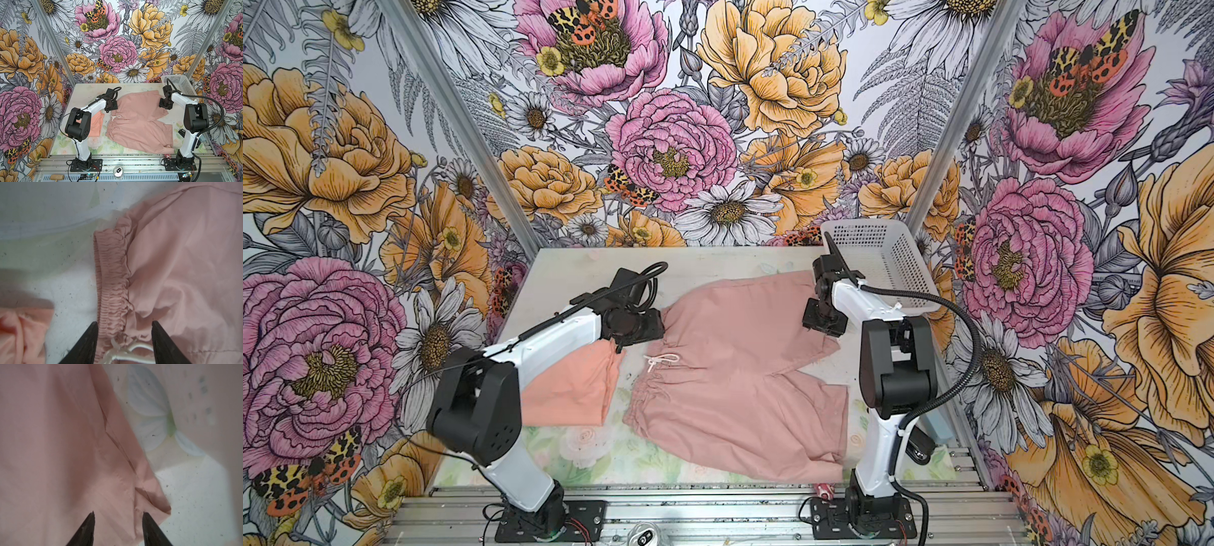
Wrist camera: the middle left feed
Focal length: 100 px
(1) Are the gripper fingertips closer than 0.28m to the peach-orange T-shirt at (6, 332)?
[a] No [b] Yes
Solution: b
